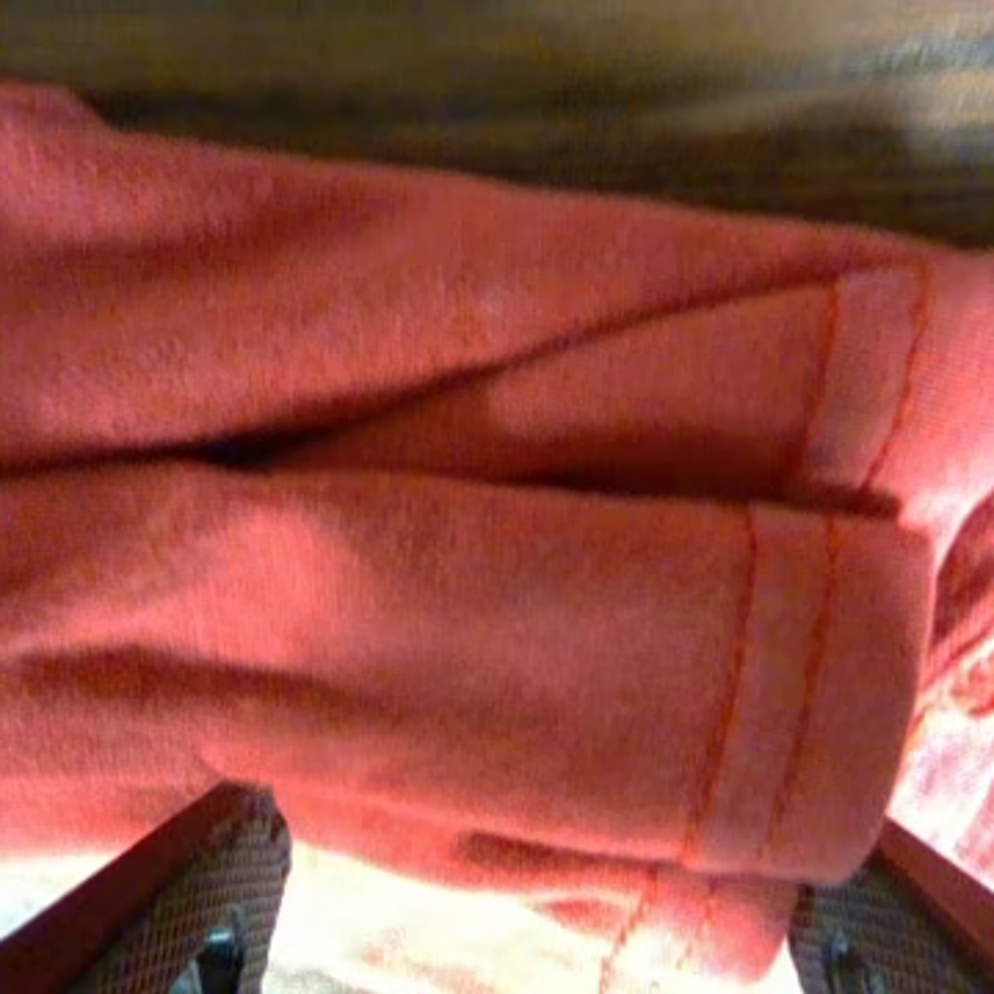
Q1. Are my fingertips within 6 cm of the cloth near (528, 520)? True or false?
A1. true

